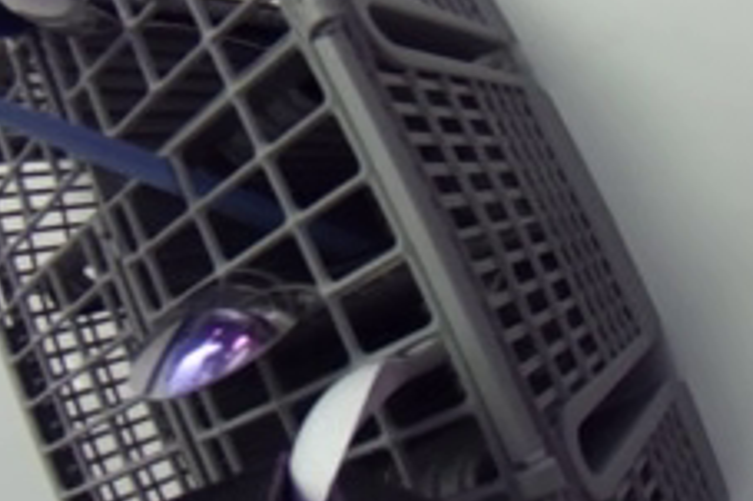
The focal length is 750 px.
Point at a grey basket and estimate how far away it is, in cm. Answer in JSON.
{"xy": [422, 174], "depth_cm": 12.2}
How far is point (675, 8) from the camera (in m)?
0.192
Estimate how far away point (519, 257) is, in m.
0.147
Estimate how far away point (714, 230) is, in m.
0.196
